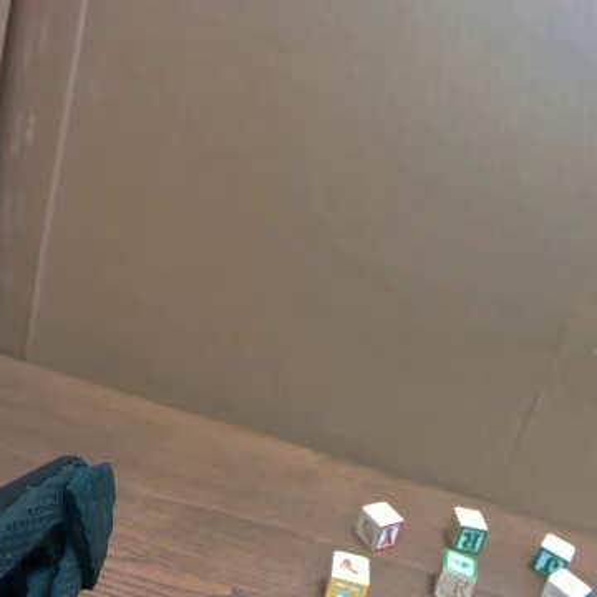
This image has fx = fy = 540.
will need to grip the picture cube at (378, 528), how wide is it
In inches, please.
That'd be about 1.7 inches.
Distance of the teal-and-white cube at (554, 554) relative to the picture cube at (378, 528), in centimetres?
About 18.3 centimetres, straight-line.
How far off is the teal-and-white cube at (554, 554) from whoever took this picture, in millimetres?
Maybe 534 millimetres.
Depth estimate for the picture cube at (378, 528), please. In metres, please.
Somewhere near 0.505 metres.
